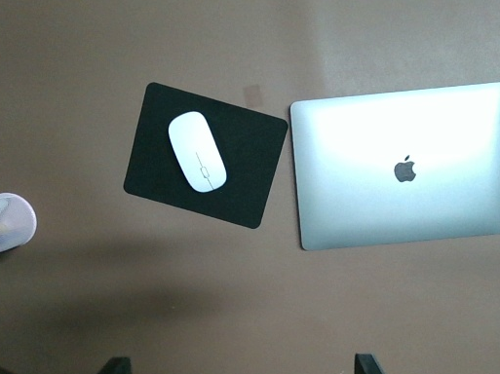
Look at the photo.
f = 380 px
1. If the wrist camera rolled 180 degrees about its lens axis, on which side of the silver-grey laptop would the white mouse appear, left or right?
right
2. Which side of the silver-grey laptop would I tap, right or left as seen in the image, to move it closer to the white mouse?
right
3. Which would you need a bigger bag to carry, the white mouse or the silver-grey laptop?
the silver-grey laptop
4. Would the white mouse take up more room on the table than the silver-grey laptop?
no
